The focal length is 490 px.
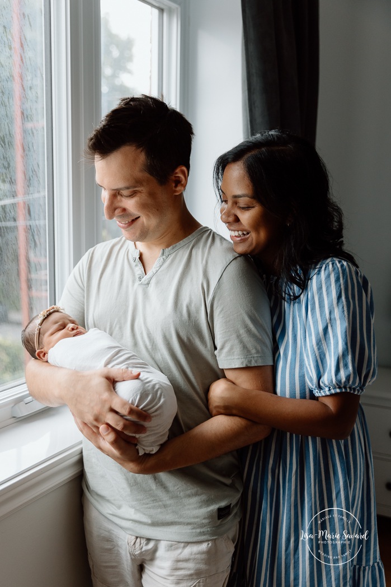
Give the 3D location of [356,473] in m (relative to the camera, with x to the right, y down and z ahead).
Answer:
(0.41, 0.46, 1.27)

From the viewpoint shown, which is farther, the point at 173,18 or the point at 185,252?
the point at 173,18

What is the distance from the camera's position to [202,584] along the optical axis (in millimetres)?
1200

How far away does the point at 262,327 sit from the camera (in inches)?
45.8

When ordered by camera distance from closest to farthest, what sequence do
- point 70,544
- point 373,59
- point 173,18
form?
point 70,544 → point 173,18 → point 373,59

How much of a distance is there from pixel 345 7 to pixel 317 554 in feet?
8.58

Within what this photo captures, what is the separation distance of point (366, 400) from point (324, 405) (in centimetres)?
152

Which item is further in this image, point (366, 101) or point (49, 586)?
point (366, 101)

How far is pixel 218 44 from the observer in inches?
76.3

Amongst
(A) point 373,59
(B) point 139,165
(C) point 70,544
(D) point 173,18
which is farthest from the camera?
(A) point 373,59

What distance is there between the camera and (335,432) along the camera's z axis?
115 centimetres

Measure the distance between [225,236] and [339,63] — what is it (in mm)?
1388

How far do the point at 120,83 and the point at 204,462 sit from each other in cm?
128

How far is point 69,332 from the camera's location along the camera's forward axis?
126 centimetres

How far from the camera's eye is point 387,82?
9.16 ft

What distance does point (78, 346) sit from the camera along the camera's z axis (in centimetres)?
118

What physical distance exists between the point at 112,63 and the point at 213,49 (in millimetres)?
489

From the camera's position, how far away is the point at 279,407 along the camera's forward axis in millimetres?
1124

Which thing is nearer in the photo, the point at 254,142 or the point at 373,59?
the point at 254,142

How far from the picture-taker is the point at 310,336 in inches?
45.5

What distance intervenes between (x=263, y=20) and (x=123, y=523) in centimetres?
165

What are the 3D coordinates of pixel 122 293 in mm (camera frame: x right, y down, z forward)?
(-191, 1, 1283)

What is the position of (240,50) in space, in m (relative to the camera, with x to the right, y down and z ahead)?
(0.17, -0.93, 1.88)
